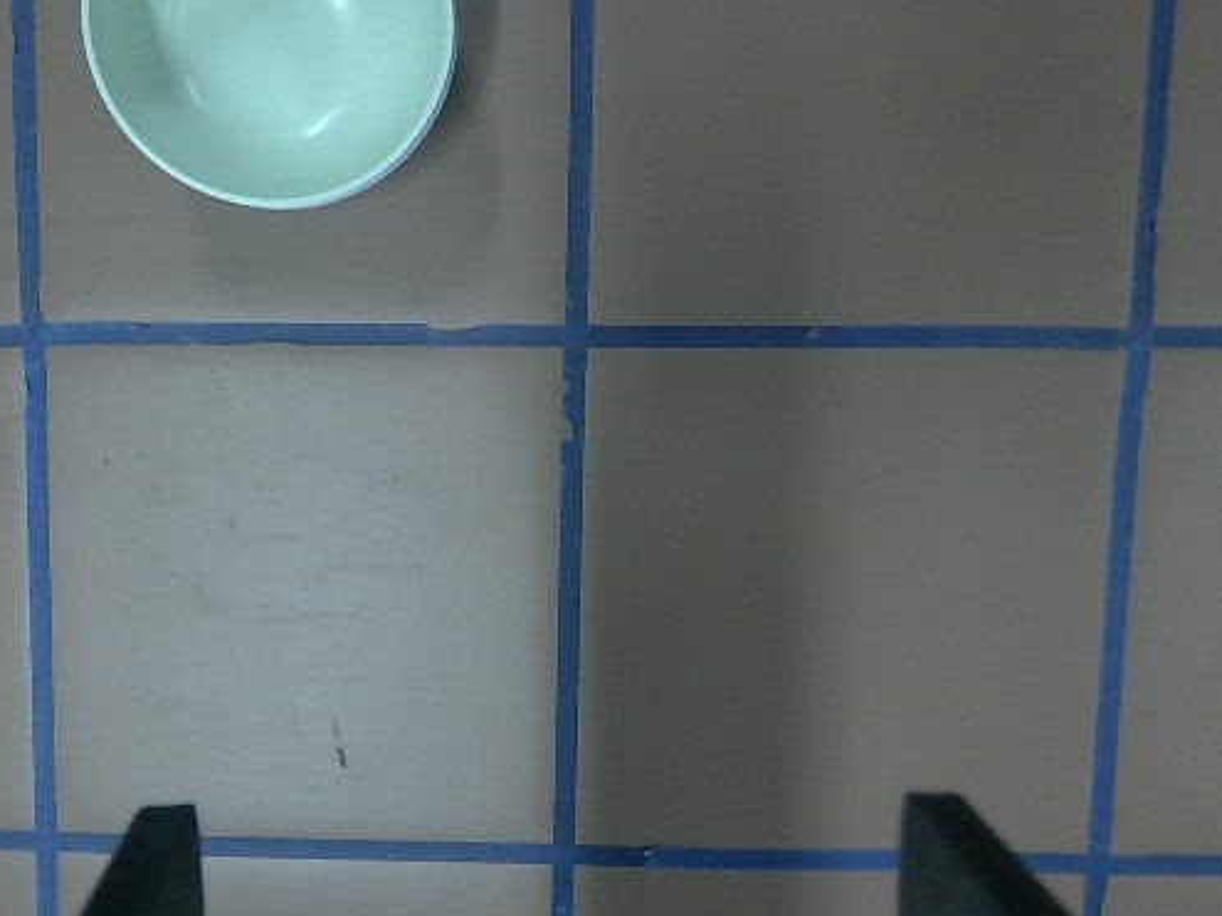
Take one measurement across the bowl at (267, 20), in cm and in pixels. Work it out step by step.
True size ≈ 14.1 cm
Edges: (82, 18), (453, 18)
Apparent size = 453 − 82 = 371 px
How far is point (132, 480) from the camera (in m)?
0.518
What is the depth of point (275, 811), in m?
0.532
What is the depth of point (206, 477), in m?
0.517
